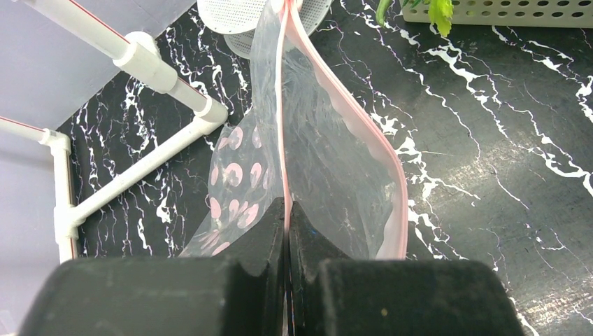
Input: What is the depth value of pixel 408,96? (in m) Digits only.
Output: 0.349
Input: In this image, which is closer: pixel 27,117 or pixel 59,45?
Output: pixel 59,45
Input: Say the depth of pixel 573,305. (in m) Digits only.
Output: 0.247
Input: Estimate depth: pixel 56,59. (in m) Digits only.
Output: 0.557
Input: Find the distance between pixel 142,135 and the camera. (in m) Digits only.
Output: 0.541
